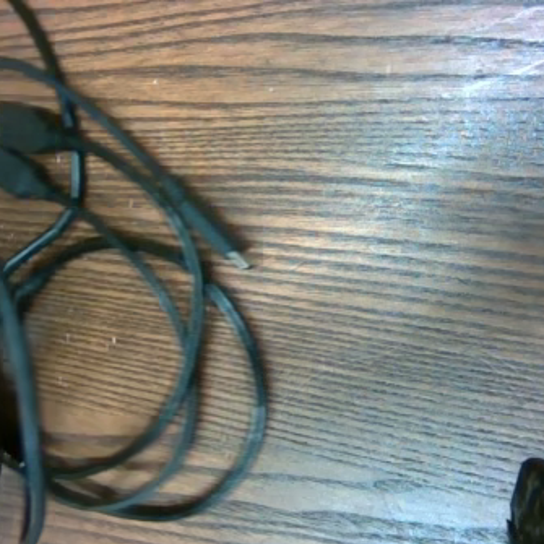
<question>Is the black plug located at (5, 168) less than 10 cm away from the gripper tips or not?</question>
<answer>No</answer>
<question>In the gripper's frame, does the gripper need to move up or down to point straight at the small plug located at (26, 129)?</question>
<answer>Up</answer>
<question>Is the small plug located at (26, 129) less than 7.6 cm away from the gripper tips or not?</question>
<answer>No</answer>
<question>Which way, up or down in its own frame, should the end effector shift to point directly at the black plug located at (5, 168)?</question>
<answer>Up</answer>
